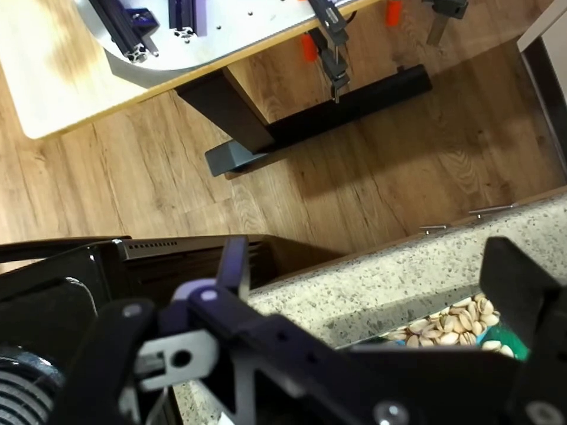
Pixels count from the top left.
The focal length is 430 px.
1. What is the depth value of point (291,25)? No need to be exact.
49 centimetres
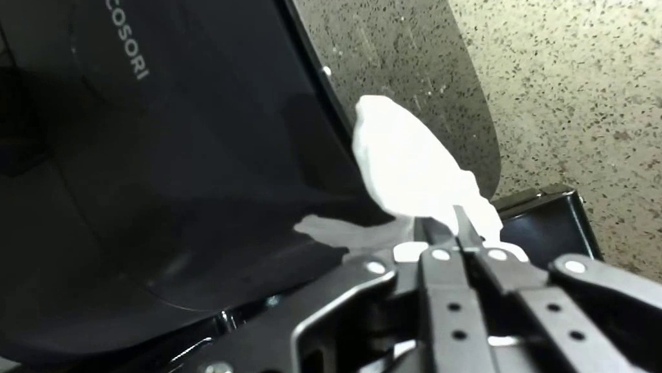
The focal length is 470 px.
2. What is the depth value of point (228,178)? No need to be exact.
19 centimetres
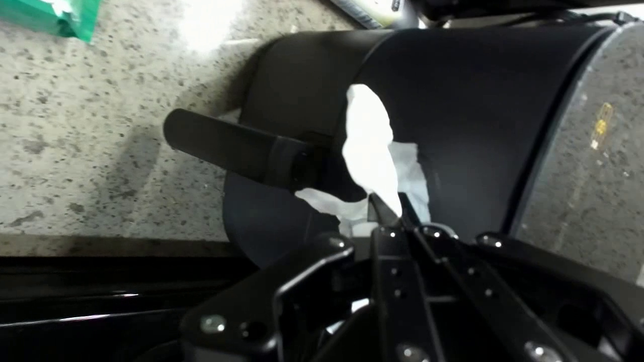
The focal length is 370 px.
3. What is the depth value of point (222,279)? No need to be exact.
36 centimetres
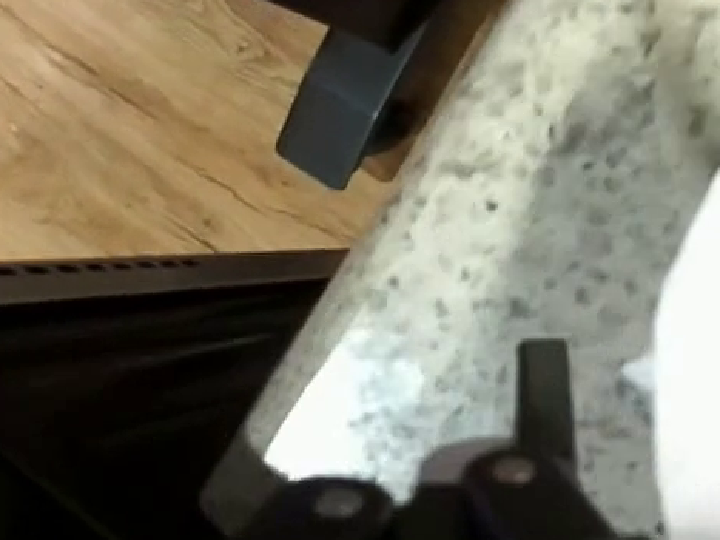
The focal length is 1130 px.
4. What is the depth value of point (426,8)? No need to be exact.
101 centimetres
